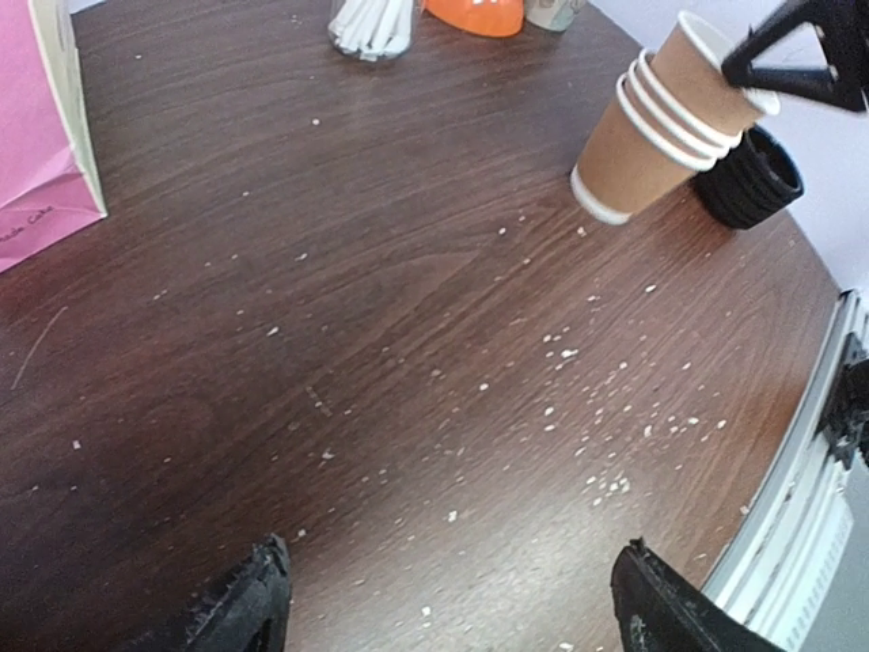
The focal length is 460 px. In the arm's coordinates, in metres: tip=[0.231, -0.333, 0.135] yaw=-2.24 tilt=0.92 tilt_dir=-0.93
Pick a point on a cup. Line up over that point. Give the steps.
Cup: at (686, 64)
Going straight down, the gripper lands at: (371, 553)
Error right in the picture ≈ 0.130 m
Error up in the picture ≈ 0.235 m
Picture right, in the arm's axes = (cos(yaw), sin(yaw)) = (cos(-2.24), sin(-2.24)) = (-0.620, -0.784)
Picture up, in the arm's axes = (-sin(yaw), cos(yaw)) = (0.784, -0.620)
Move = error right · picture right + error up · picture up = 0.130 · (-0.620, -0.784) + 0.235 · (0.784, -0.620) = (0.104, -0.248) m
Goal = tip + move = (0.231, -0.333) + (0.104, -0.248) = (0.335, -0.581) m
Length of the move = √(0.104² + (-0.248)²) = 0.269 m
Already lined up (within 0.02 m)? 0.269 ≥ 0.02, so no
